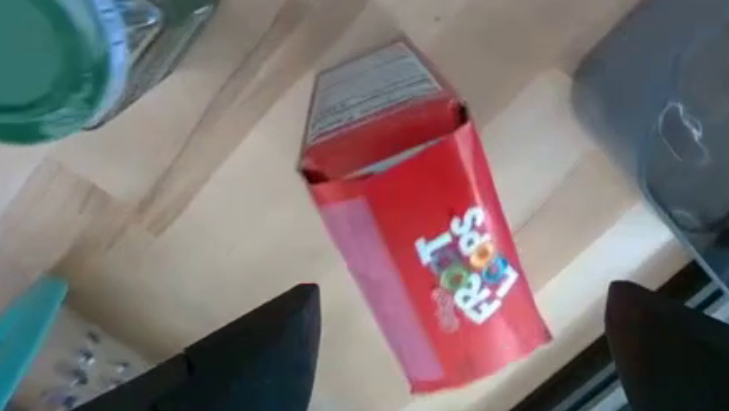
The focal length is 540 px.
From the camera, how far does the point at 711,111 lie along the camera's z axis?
0.795 ft

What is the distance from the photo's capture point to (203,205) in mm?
254

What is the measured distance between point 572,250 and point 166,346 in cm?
21.1

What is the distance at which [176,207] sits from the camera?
25.4 cm

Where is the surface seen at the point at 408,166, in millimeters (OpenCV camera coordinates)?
(10, -8, 117)

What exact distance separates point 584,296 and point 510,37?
144mm

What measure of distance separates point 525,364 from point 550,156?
0.126 meters

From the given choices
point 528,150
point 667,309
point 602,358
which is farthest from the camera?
point 602,358

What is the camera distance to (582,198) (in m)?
0.259

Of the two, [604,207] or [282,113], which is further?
[604,207]

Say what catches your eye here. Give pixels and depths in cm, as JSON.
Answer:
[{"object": "upright red cereal box", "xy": [431, 282], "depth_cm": 12.6}, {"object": "green-capped jar", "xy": [9, 29], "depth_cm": 12.0}, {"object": "pale wood-grain tabletop", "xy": [250, 138], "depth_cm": 24.2}]

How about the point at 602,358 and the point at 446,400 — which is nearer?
the point at 602,358

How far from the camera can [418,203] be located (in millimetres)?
119

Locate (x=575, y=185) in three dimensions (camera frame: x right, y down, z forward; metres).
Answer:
(0.103, -0.010, 0.256)

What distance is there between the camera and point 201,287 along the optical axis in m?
0.271

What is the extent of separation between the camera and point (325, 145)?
0.417 feet

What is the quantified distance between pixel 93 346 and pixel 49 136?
0.457 feet

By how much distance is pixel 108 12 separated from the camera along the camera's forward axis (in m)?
0.125
